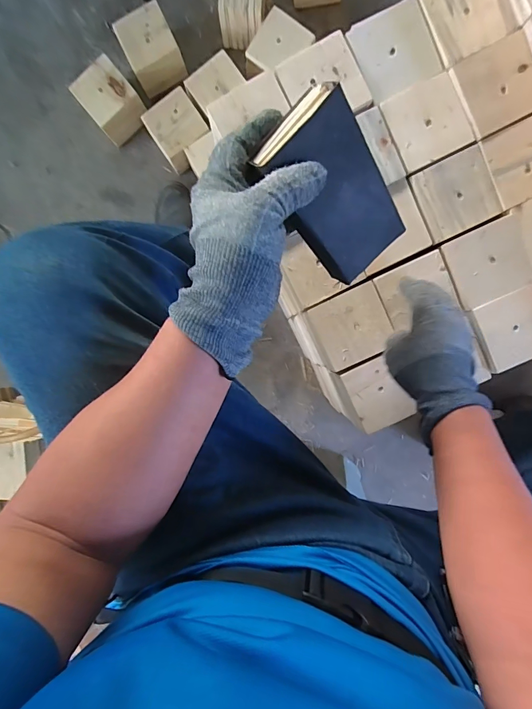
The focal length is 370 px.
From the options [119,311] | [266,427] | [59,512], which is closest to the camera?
[59,512]

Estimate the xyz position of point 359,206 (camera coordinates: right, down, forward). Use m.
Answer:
(0.078, -0.122, 0.320)

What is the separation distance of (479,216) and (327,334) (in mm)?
243

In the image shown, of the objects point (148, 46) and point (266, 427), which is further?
point (148, 46)

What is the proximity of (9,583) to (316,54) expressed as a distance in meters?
0.609

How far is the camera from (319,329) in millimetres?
491

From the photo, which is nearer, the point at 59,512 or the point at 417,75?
the point at 59,512

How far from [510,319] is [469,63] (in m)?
0.313

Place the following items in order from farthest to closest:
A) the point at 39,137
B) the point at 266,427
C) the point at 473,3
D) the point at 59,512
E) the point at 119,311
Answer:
the point at 39,137 → the point at 473,3 → the point at 266,427 → the point at 119,311 → the point at 59,512

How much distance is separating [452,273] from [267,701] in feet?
1.593

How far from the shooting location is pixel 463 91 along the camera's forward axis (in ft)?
1.559

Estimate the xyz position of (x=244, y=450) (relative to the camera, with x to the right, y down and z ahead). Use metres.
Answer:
(-0.022, 0.095, 0.356)

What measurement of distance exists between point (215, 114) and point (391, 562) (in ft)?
1.757

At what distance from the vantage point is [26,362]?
0.287 m

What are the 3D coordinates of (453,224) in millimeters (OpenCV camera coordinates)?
(237, -163, 489)

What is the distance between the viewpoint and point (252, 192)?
0.252m

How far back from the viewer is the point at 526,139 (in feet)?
1.590

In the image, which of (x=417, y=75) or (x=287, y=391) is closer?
(x=417, y=75)

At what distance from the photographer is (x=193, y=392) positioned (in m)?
0.271

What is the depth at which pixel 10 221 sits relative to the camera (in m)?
0.847

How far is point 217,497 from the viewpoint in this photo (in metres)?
0.333

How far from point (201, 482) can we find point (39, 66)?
3.237 feet

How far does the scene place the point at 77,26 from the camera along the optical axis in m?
0.814
